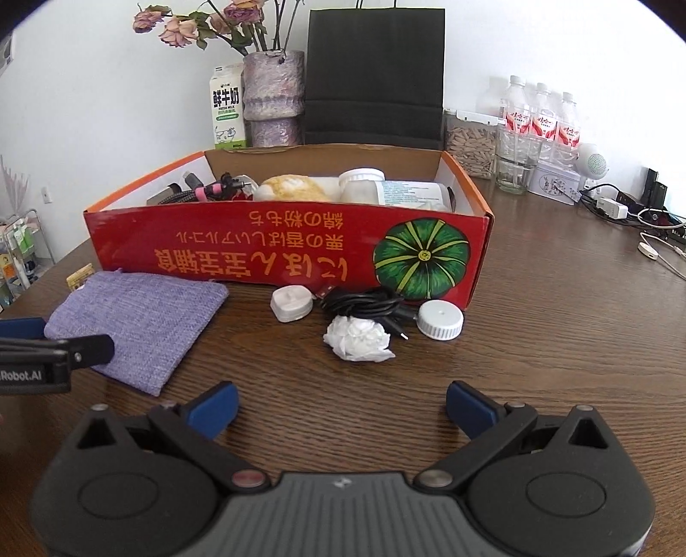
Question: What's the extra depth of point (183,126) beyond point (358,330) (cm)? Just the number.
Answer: 50.0

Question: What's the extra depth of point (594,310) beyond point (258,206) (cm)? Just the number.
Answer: 3.2

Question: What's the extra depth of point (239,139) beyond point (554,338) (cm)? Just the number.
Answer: 40.2

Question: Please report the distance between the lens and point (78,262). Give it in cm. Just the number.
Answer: 28.7

